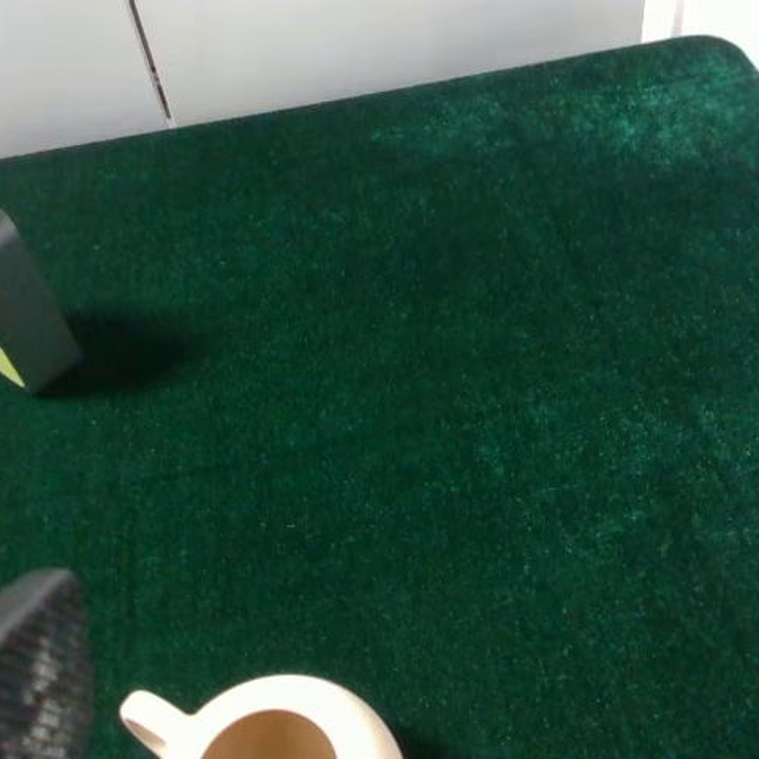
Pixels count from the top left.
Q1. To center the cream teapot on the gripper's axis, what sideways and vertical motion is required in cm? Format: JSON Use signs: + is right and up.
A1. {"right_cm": -5.6, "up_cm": -16.2}

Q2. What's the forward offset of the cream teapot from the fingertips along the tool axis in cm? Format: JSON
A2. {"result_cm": 16.2}

